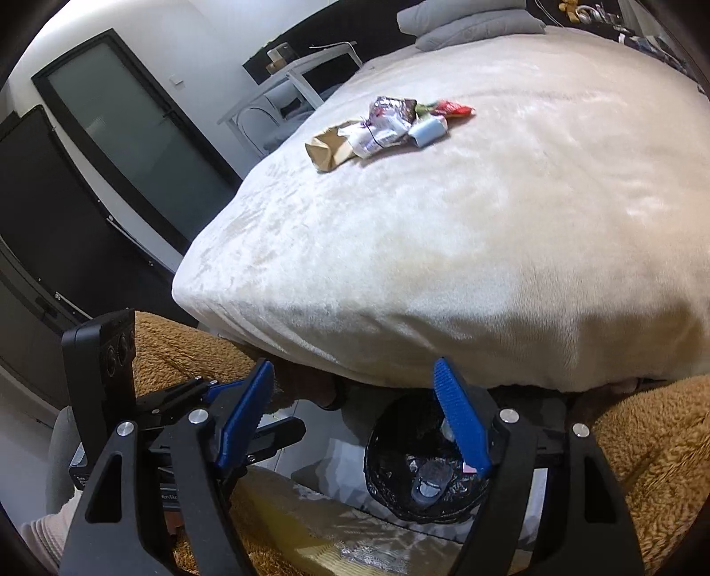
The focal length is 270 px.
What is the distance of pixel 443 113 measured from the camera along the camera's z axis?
25.2 cm

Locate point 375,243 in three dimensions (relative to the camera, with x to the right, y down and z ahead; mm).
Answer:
(20, -43, 224)

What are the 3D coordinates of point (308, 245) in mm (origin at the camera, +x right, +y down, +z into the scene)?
(-42, -49, 266)

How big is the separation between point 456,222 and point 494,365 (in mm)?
123

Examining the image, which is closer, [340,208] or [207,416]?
[207,416]

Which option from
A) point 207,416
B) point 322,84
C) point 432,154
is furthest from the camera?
point 322,84

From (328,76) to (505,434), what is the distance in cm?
231.3

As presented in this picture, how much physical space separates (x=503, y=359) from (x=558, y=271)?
0.09 metres

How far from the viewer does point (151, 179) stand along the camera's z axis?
115.5 centimetres

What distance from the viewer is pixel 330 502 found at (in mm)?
375

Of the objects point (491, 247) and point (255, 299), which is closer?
point (491, 247)

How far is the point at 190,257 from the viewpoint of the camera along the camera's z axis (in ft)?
1.47

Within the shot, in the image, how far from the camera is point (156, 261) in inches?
44.14

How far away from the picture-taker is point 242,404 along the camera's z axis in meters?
0.08

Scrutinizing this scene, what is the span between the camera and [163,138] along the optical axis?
3.819 ft

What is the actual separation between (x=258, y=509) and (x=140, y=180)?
1.64 meters

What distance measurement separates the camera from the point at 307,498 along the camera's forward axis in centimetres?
36.3

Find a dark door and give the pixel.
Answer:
[132, 132]
